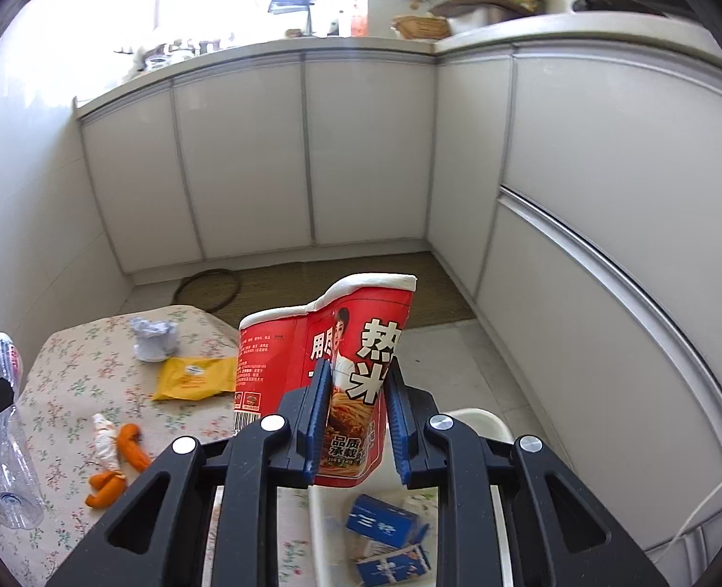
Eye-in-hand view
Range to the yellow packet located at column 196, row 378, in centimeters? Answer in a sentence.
Relative to the camera, the yellow packet located at column 196, row 378 sits at a depth of 33.3 centimetres.

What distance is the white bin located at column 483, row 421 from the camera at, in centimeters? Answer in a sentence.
The white bin located at column 483, row 421 is at a depth of 30.1 centimetres.

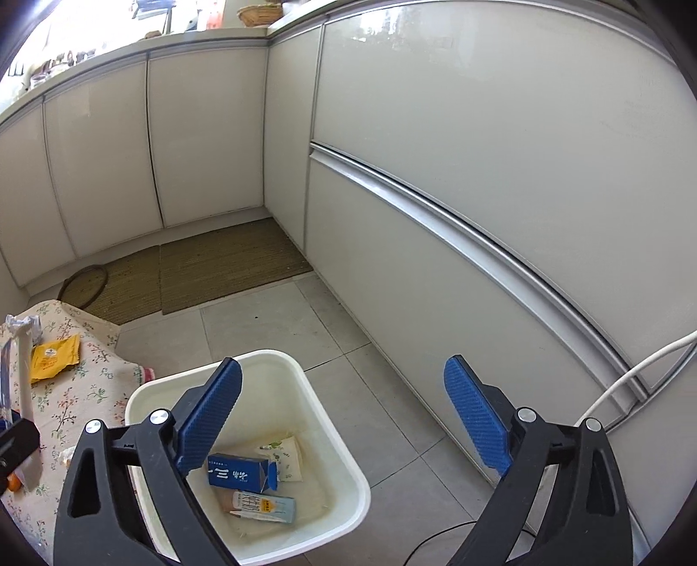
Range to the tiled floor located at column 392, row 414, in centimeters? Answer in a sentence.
Relative to the camera, the tiled floor located at column 392, row 414 sits at a depth of 51.6 centimetres.

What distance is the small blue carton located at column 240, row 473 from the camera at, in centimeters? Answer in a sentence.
The small blue carton located at column 240, row 473 is at a depth of 33.3 centimetres.

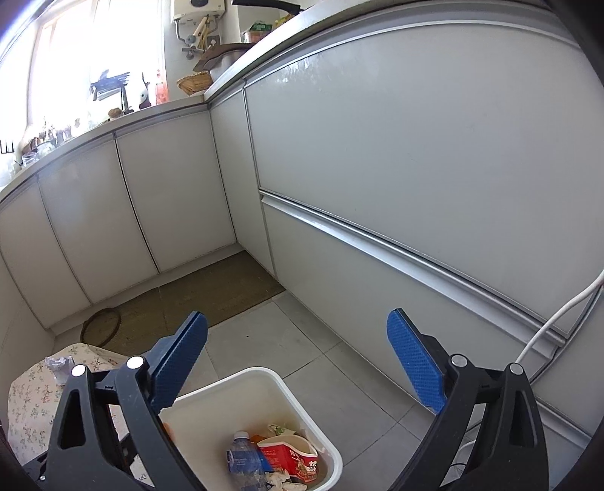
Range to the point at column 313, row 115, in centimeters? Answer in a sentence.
Relative to the camera, the point at column 313, row 115 sits at a depth of 34.3 centimetres.

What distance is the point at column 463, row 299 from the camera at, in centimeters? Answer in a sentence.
The point at column 463, row 299 is at a depth of 23.3 centimetres.

